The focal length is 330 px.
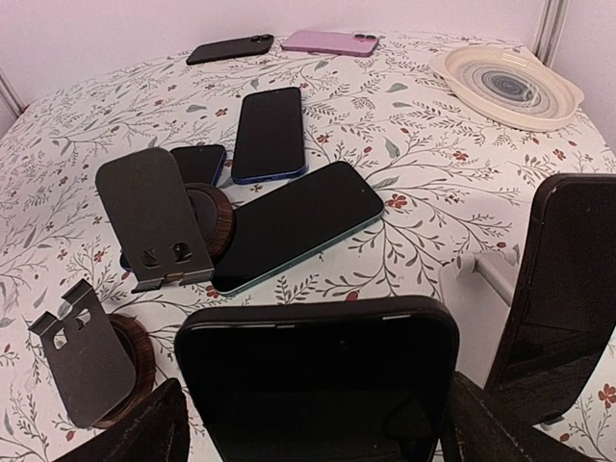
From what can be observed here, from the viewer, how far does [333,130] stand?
0.328 m

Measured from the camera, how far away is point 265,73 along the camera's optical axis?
0.422 metres

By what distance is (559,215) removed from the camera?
91mm

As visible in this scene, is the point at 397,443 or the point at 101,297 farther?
the point at 101,297

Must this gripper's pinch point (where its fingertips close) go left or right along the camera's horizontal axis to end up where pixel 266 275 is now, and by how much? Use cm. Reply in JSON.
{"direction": "left", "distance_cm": 3.2}

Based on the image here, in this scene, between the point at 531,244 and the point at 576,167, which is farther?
the point at 576,167

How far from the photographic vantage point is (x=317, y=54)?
441 millimetres

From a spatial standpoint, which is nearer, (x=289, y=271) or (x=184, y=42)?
(x=289, y=271)

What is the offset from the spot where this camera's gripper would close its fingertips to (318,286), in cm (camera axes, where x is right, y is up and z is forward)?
(0.5, 1.2, 13.7)

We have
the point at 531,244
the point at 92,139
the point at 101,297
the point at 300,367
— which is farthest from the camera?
the point at 92,139

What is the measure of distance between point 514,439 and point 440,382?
0.025 meters

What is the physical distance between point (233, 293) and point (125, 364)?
0.093 metres

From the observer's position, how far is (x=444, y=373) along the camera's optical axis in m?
0.073

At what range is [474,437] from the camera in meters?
0.070

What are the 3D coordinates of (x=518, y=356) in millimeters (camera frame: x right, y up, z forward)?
(90, -55, 115)

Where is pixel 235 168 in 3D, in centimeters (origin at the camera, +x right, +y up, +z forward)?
(-7.0, 5.6, 30.0)

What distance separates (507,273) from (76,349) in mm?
296

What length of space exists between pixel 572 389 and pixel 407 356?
148 millimetres

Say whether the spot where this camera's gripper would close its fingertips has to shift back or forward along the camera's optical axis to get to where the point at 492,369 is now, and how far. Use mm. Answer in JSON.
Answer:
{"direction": "forward", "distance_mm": 31}

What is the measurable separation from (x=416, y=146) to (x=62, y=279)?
375mm

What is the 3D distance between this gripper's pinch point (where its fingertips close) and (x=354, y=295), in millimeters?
133

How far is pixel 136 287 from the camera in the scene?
0.226 m

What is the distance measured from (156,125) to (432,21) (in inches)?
18.42

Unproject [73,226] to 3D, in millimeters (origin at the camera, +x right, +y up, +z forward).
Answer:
(-259, 2, 296)

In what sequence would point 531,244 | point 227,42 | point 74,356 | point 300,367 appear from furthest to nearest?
point 227,42, point 74,356, point 531,244, point 300,367

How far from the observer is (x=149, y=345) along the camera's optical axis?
213 mm

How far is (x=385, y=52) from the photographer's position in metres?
0.427
